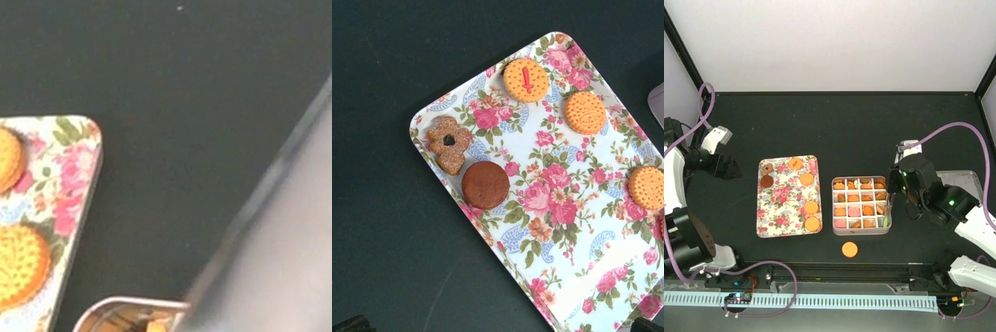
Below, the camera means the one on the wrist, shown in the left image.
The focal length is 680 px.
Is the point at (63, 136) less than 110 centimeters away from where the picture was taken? yep
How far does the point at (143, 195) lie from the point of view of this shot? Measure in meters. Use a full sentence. The z-distance from the camera to the point at (143, 195) is 0.407 meters.
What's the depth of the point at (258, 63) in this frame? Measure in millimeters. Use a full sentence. Measured from the camera, the point at (258, 63) is 423 millimeters away.
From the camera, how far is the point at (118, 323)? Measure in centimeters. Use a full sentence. The range from the camera to the point at (118, 323) is 33.1 centimeters.
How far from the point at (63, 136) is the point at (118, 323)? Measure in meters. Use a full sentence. A straight line from the point at (118, 323) to the point at (63, 136) would be 0.153 meters long.
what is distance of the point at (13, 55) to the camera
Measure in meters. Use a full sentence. In camera coordinates, the point at (13, 55) has a depth of 0.516 meters.
